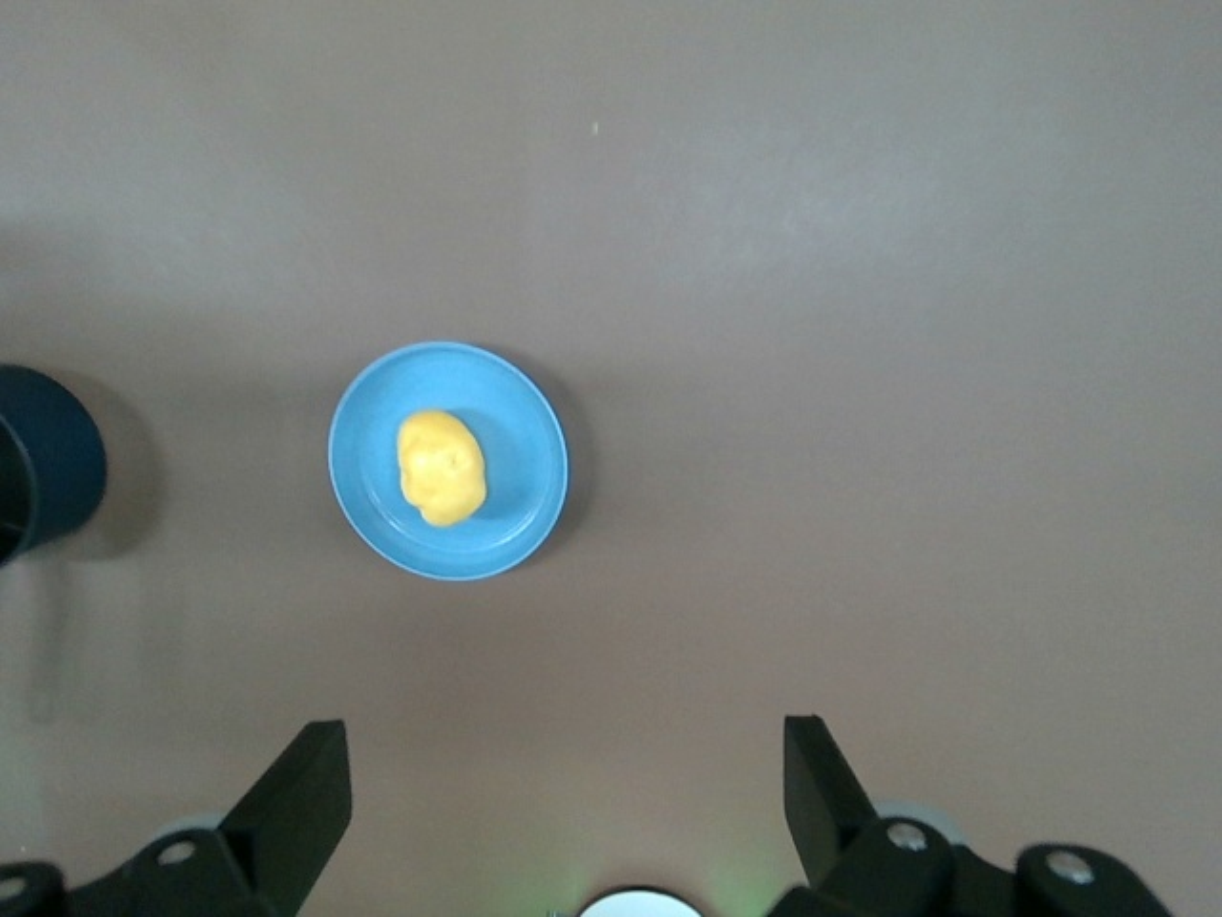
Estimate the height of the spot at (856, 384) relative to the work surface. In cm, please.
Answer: 0.0
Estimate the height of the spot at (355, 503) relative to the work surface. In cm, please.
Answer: 1.6
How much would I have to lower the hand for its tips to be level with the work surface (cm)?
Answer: 44.1
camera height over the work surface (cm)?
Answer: 58.4
